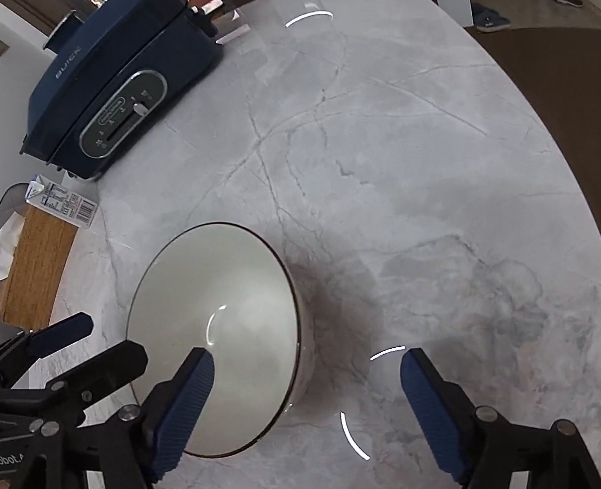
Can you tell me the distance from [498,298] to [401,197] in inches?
3.45

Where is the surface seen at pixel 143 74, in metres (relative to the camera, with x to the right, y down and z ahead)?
(-0.207, -0.232, 0.323)

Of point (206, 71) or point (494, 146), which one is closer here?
point (494, 146)

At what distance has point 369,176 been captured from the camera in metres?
0.205

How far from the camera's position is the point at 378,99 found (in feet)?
0.748

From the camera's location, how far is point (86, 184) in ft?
1.336

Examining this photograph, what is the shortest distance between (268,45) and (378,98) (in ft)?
0.689

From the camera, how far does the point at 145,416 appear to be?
7.1 centimetres

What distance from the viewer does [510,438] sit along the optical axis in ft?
0.190

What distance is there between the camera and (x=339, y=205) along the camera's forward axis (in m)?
0.207

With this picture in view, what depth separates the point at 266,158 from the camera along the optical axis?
0.254m

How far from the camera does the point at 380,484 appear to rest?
12.9 centimetres

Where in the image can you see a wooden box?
(34, 266)

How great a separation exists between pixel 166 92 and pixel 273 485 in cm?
45.8

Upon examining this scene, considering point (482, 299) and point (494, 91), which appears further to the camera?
point (494, 91)

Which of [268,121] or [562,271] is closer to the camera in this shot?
[562,271]

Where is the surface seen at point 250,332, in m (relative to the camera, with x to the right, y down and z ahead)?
(-0.030, 0.052, 0.176)

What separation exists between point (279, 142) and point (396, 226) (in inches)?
5.15
